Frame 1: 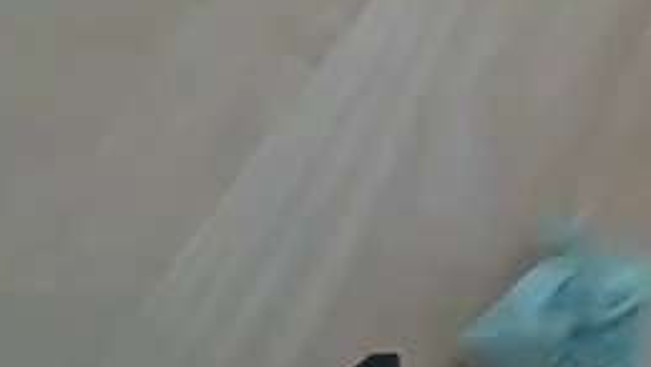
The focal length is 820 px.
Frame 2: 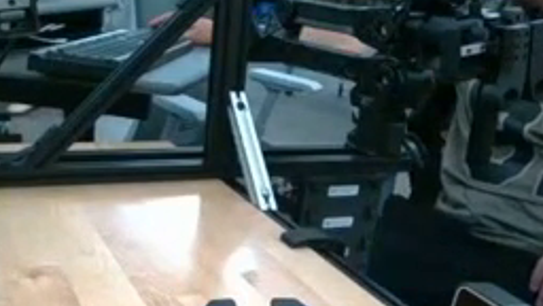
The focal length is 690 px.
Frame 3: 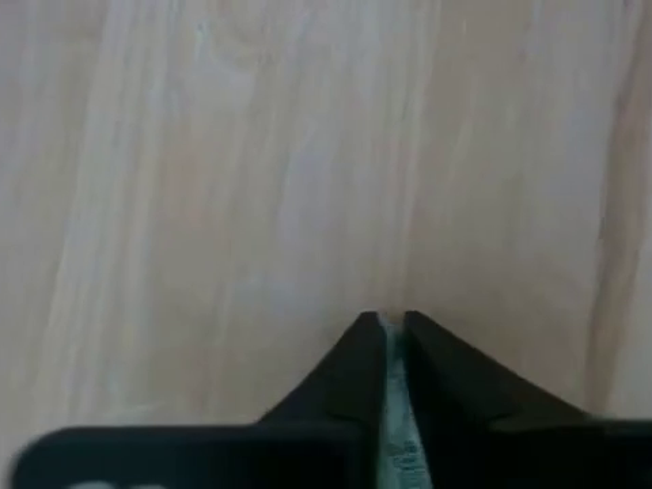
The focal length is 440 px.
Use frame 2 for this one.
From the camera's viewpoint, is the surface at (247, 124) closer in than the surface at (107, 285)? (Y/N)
N.

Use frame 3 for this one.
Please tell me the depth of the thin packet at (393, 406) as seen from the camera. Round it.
The thin packet at (393, 406) sits about 4 in away.

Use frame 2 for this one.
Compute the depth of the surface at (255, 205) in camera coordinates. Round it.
Its depth is about 29 in.

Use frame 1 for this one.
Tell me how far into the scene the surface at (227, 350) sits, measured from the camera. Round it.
Estimated at 5 in.

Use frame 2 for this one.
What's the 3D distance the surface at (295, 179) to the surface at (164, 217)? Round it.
I get 9 in.

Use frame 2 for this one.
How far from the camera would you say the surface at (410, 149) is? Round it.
About 38 in.

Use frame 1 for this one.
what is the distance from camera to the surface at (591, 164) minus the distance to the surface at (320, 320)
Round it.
The surface at (591, 164) is 1 in farther back.

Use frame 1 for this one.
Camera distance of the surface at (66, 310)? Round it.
Maybe 4 in.

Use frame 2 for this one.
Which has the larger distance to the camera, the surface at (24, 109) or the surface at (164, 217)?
It's the surface at (24, 109).

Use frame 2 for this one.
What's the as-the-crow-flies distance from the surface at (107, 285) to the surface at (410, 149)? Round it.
It comes to 21 in.

